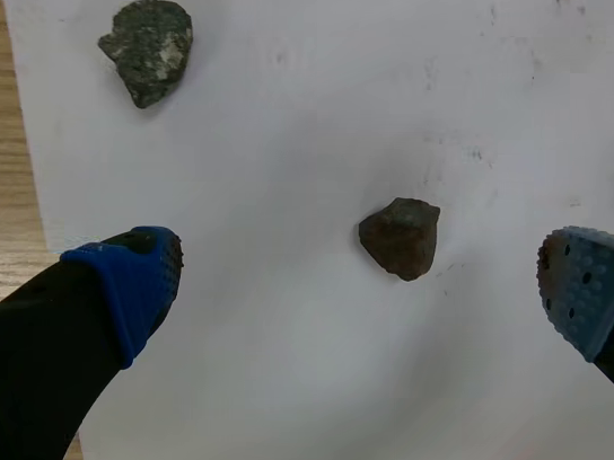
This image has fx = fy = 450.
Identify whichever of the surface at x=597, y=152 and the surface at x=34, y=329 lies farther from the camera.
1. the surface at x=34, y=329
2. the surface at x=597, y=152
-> 2.
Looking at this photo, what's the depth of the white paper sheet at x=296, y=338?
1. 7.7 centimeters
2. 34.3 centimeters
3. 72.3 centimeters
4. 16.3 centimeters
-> 4.
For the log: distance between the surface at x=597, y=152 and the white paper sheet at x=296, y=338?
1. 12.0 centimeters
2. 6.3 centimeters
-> 1.
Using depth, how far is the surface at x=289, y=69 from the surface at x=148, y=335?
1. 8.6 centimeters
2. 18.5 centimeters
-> 1.
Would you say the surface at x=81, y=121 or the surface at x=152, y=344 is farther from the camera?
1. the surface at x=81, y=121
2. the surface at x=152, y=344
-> 2.
